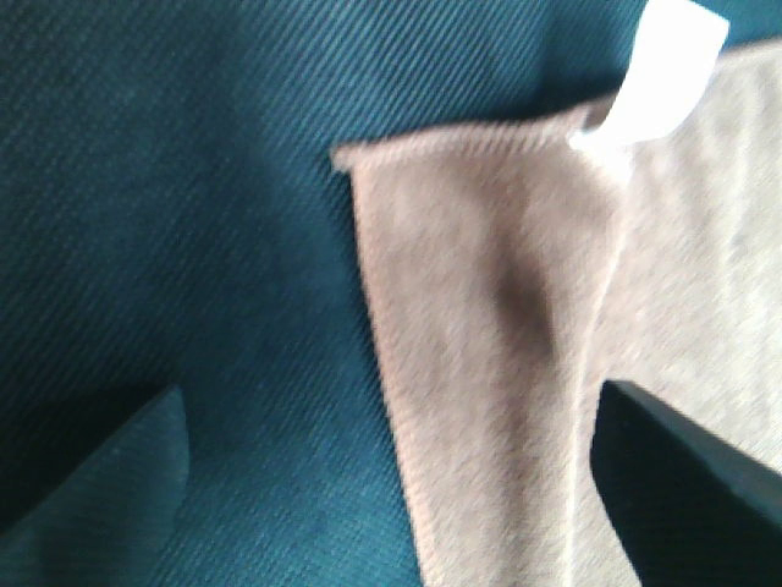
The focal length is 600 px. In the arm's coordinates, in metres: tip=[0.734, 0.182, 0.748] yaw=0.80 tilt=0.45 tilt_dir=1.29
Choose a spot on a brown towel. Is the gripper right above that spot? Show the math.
Brown towel: at (533, 274)
Spot straight below the gripper: (363, 401)
Offset right in the image ≈ 0.044 m
Offset up in the image ≈ 0.026 m
Image right, in the arm's axes = (cos(yaw), sin(yaw)) = (cos(0.80), sin(0.80)) = (0.697, 0.717)
Image up, in the arm's axes = (-sin(yaw), cos(yaw)) = (-0.717, 0.697)
Move = offset right · image right + offset up · image up = 0.044 · (0.697, 0.717) + 0.026 · (-0.717, 0.697) = (0.012, 0.050) m
New position = tip + move = (0.734, 0.182) + (0.012, 0.050) = (0.746, 0.232) m
Distance to move = √(0.012² + 0.050²) = 0.051 m
Lined up (within 0.02 m)? 0.051 ≥ 0.02, so no
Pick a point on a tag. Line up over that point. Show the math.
Tag: at (679, 36)
Spot straight below the gripper: (363, 401)
Offset right in the image ≈ 0.083 m
Offset up in the image ≈ 0.084 m
Image right, in the arm's axes = (cos(yaw), sin(yaw)) = (cos(0.80), sin(0.80)) = (0.697, 0.717)
Image up, in the arm's axes = (-sin(yaw), cos(yaw)) = (-0.717, 0.697)
Move = offset right · image right + offset up · image up = 0.083 · (0.697, 0.717) + 0.084 · (-0.717, 0.697) = (-0.002, 0.118) m
New position = tip + move = (0.734, 0.182) + (-0.002, 0.118) = (0.732, 0.300) m
Distance to move = √((-0.002)² + 0.118²) = 0.118 m
Lined up before moving (within 0.02 m)? 0.118 ≥ 0.02, so no
